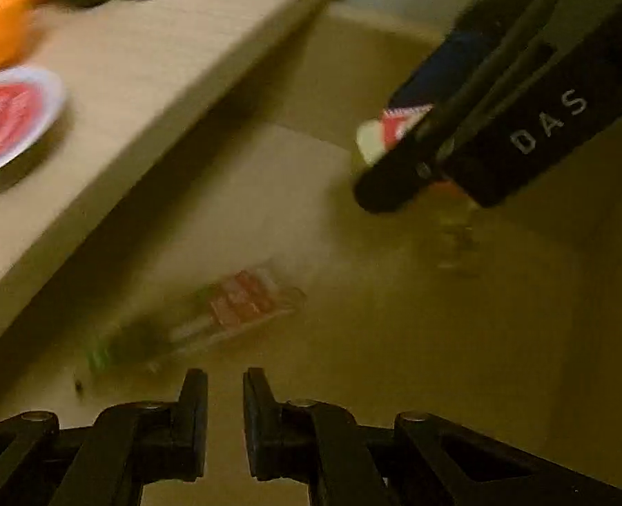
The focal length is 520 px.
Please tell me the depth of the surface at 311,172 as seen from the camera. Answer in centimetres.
The camera is 28.6 cm from the surface at 311,172.
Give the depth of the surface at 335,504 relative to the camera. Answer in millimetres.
Roughly 66 mm from the viewpoint.
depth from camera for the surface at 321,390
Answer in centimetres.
Looks like 21.2 cm.
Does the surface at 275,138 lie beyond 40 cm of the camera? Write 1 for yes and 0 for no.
0
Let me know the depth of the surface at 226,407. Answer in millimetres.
I'd estimate 204 mm.
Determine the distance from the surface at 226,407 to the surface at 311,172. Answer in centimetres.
Close to 14.0 cm.
